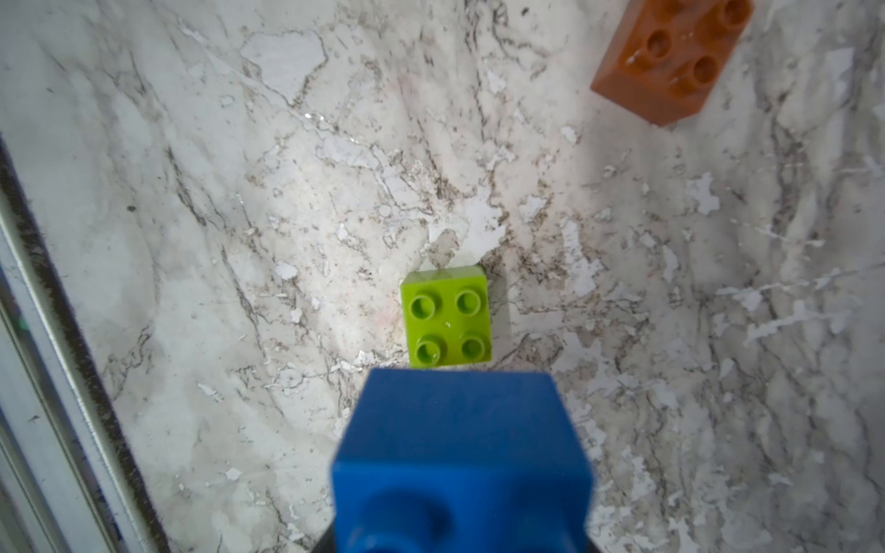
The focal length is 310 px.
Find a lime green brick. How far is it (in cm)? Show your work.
Location: (446, 318)
Edges: (404, 321), (489, 313)
Span in the image = sqrt((489 - 404)^2 + (321 - 313)^2) = 85 px
Physical span ≈ 3.1 cm
Depth = focal length * physical span / span in the image = 310 * 3.1 / 85 = 11.3 cm
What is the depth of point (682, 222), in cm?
12.5
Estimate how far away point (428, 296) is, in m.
0.11
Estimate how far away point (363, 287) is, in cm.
13.3
